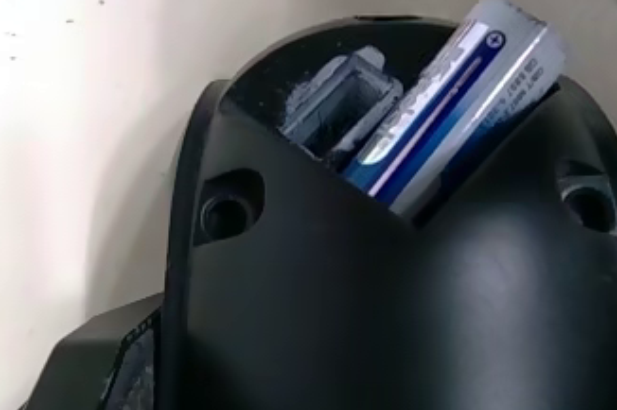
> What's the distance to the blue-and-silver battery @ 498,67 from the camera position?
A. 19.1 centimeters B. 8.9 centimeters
B
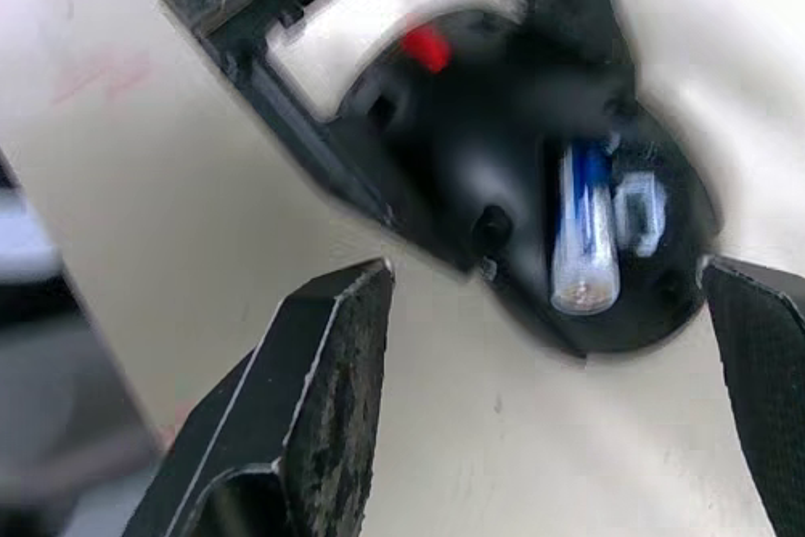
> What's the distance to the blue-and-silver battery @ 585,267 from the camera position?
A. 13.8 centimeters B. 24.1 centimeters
A
